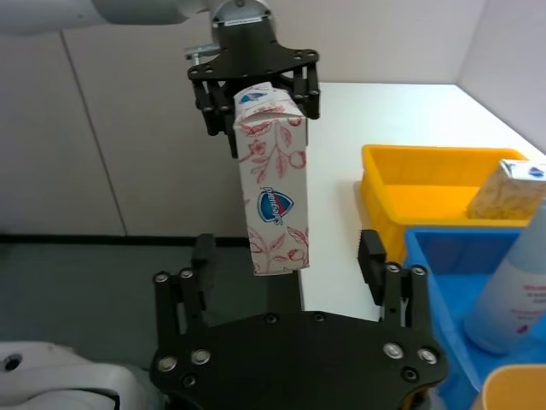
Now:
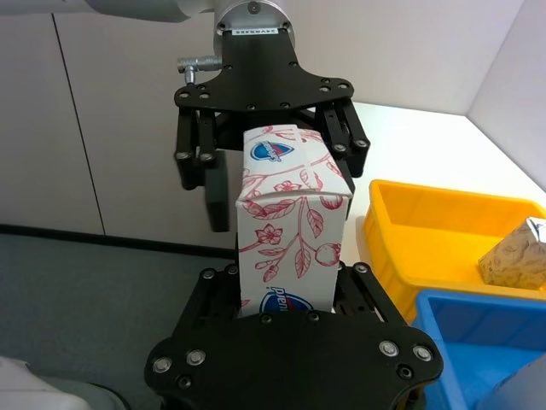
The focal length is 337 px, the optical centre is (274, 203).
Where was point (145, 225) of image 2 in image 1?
[163, 222]
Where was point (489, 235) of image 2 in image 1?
[476, 185]
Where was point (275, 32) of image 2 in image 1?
[259, 20]
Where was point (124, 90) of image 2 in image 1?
[132, 95]
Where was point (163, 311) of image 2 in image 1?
hidden
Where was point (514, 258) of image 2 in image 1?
[494, 197]
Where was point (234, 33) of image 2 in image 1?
[226, 24]
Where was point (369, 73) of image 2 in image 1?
[360, 54]
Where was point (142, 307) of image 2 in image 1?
hidden
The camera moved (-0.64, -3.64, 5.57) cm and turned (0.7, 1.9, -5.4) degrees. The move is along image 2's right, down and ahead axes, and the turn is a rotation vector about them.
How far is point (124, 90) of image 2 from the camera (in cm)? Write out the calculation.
Same point in image 1: (132, 95)
Lens distortion: small
Corrected for the turn = (132, 95) rotated by (-0.7, -1.9, 5.4) degrees = (130, 85)
Shift in x = 130 - 124 = 6 px, too small to triangulate
Depth ≈ 89.6 cm
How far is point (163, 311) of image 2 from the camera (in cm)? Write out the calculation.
Same point in image 1: hidden, so can't triangulate
Depth ≈ 107.5 cm
